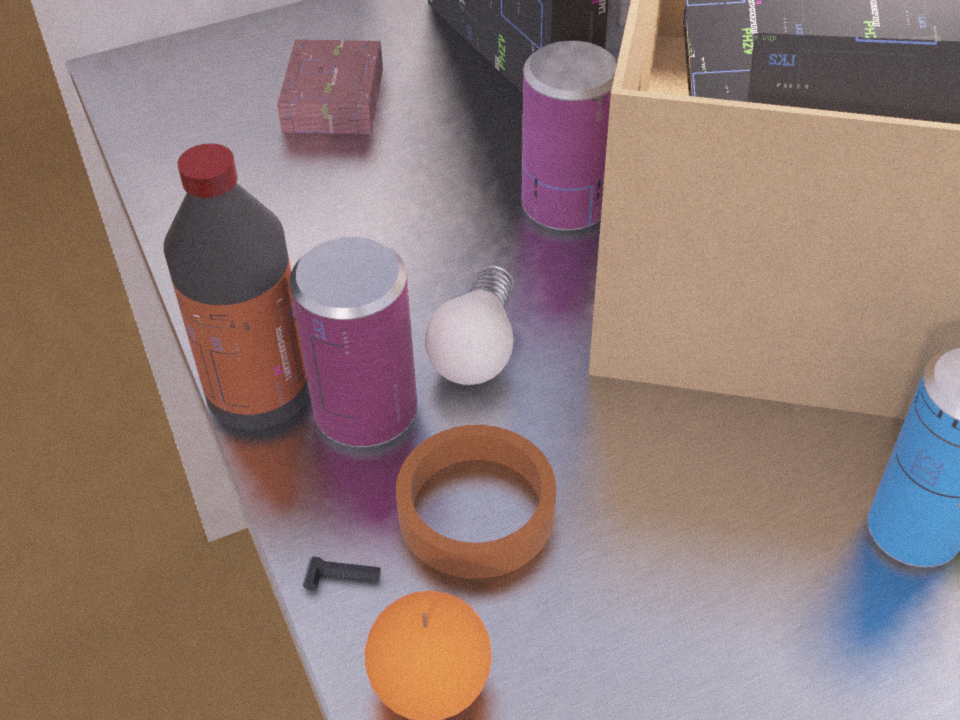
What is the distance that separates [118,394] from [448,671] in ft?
4.168

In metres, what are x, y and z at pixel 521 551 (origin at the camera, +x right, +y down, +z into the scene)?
(0.023, 0.108, 0.677)

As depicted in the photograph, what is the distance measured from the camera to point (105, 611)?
1510 millimetres

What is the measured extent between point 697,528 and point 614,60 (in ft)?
1.051

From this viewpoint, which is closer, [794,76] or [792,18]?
[794,76]

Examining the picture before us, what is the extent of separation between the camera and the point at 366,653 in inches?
24.04

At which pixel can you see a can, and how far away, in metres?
[566,133], 0.810 metres

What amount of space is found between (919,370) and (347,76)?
49.9 cm

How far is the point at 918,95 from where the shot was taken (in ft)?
2.147

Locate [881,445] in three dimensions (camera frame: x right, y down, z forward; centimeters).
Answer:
(24.8, 5.3, 74.3)

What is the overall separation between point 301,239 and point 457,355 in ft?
0.644

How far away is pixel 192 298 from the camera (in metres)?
0.679

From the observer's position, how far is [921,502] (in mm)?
642

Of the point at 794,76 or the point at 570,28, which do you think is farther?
the point at 570,28

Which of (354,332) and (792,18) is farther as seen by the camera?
(792,18)

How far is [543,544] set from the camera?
0.695 m

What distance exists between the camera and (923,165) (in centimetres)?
61.7

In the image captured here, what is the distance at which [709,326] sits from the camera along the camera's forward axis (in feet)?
2.400
